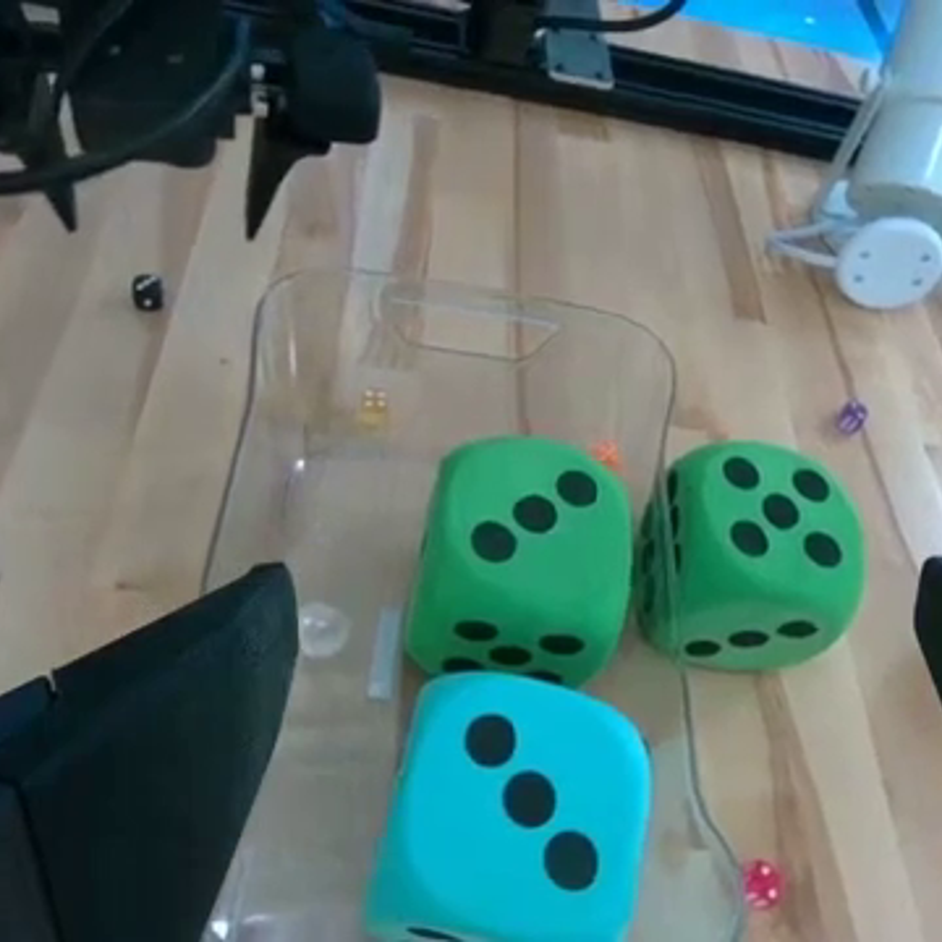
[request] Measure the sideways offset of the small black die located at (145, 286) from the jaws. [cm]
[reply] 21.7 to the left
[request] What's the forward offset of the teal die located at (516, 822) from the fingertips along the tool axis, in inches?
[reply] 4.2
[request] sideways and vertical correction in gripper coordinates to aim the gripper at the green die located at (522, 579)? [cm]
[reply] 2.1 to the left / 8.8 down
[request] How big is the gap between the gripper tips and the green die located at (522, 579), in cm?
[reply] 19.9
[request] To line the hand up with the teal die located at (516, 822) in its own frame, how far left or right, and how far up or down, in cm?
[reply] 2.1 to the left / 13.4 down
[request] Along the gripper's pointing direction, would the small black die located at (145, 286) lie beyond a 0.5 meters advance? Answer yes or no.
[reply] no
